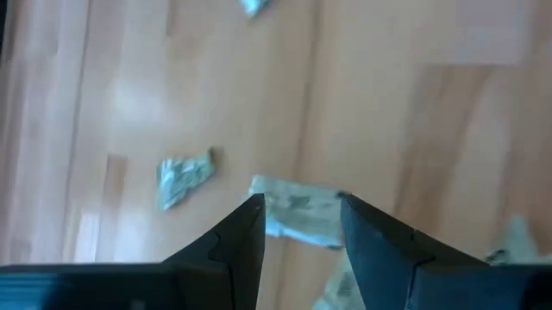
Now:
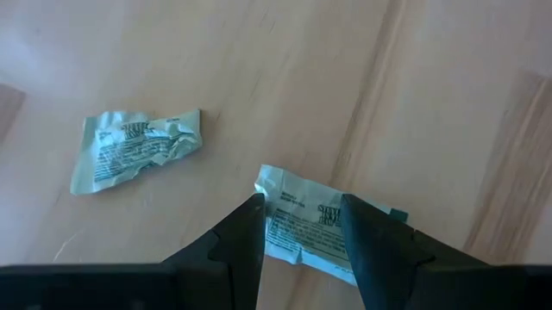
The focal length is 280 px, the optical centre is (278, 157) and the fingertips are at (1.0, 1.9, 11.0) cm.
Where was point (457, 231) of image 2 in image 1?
[386, 199]
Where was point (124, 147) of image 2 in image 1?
[174, 180]
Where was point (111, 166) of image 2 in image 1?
[170, 192]
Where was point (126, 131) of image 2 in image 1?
[173, 171]
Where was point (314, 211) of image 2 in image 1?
[287, 200]
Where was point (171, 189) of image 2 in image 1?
[204, 200]
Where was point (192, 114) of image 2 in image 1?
[205, 152]
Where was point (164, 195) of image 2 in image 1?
[201, 205]
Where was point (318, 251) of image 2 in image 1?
[292, 226]
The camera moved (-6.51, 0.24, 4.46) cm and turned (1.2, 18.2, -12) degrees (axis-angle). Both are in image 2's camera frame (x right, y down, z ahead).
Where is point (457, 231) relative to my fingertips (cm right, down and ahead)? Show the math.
Match in image 1: (386, 199)
Lens distortion: small
With the camera's turn undone = (386, 199) rotated by (-1.2, -18.2, 12) degrees = (282, 214)
Parallax in x = 282 - 457 = -175 px
Pixels from centre = 282 - 278 = 4 px
Depth = (focal length * move right - pixels from centre * move ahead) / parallax = (280 * (-6.51) - 4 * 4.46) / (-175) = (-1822.8 - 17.84) / (-175) = -1840.64 / (-175) = 10.5 cm
Right of the camera = (x - centre x) * depth / focal length = (457 - 278) * 10.5 / 280 = 6.7 cm
Down from the camera = (y - centre y) * depth / focal length = (231 - 157) * 10.5 / 280 = 2.8 cm
Offset = (right, down, depth) - fingertips = (6.7, 2.8, 10.5) - (1.0, 1.9, 11.0) = (5.7, 0.9, -0.5) cm
Between the fingers? no
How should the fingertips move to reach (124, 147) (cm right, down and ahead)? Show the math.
Match in image 1: (174, 180)
Lens distortion: small
With the camera's turn undone = (174, 180) rotated by (-1.2, -18.2, 12) degrees = (51, 154)
Parallax in x = 51 - 124 = -73 px
Pixels from centre = 51 - 278 = -227 px
Depth = (focal length * move right - pixels from centre * move ahead) / parallax = (280 * (-6.51) - (-227) * 4.46) / (-73) = (-1822.8 - (-1012.42)) / (-73) = -810.38 / (-73) = 11.1 cm
Right of the camera = (x - centre x) * depth / focal length = (124 - 278) * 11.1 / 280 = -6.1 cm
Down from the camera = (y - centre y) * depth / focal length = (147 - 157) * 11.1 / 280 = -0.4 cm
Offset = (right, down, depth) - fingertips = (-6.1, -0.4, 11.1) - (1.0, 1.9, 11.0) = (-7.1, -2.3, 0.1) cm
Between the fingers? no
